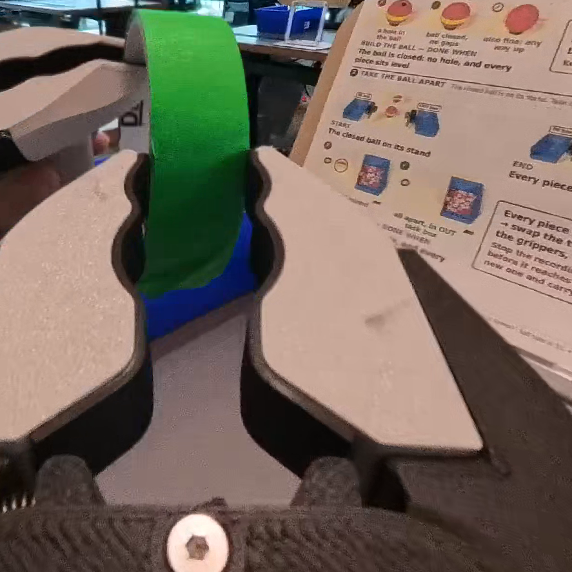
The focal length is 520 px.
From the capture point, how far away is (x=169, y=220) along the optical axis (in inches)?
4.98

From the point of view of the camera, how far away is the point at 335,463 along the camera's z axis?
0.068 metres

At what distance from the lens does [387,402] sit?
0.076 metres

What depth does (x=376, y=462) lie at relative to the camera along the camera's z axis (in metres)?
0.071

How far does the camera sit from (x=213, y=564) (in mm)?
57

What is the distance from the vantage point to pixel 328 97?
16.12 inches

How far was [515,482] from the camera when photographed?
70 mm

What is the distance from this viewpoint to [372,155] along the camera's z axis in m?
0.390

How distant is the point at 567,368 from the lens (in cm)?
32.4
